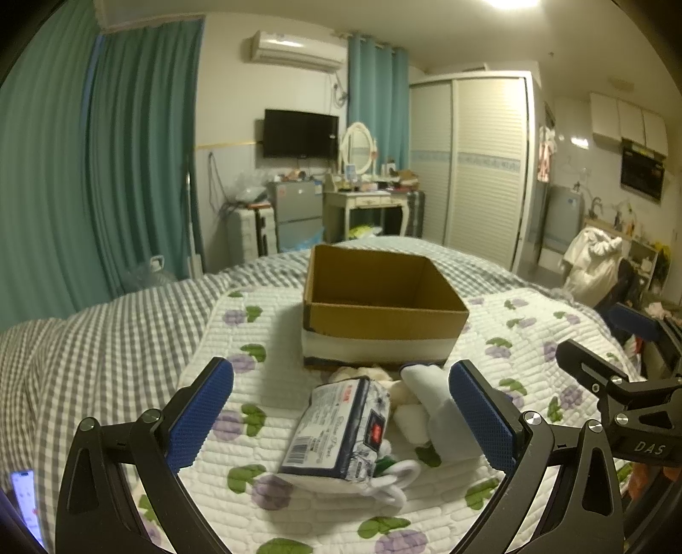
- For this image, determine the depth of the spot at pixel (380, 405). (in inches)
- It's about 9.5 inches away.
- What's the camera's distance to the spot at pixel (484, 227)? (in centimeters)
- It's roughly 217.3 centimeters from the lens.
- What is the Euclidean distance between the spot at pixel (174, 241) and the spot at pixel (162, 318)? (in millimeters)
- About 1776 millimeters.
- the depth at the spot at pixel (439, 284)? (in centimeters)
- It's 41.5 centimeters away.
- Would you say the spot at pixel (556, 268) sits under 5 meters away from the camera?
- yes
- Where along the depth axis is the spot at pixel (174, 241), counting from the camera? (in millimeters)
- It's 1803 millimeters away.
